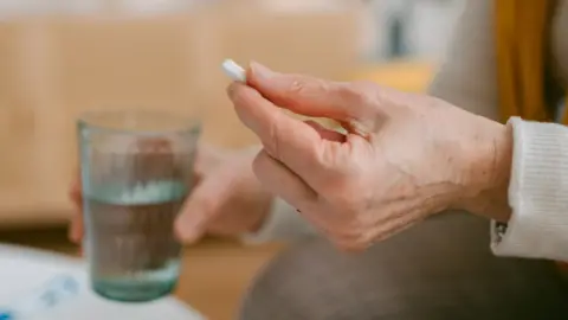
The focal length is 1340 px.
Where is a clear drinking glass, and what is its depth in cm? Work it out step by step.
Location: (134, 198)
Endpoints: (129, 300), (139, 110)
Size in pixels = sqrt((139 - 129)^2 + (300 - 110)^2) = 190 px
Physical size ≈ 11.8 cm
Depth = focal length * physical size / size in pixels = 1340 * 11.8 / 190 = 83.2 cm
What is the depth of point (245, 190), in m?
0.90
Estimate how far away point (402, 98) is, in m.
0.73
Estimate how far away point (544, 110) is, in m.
0.89
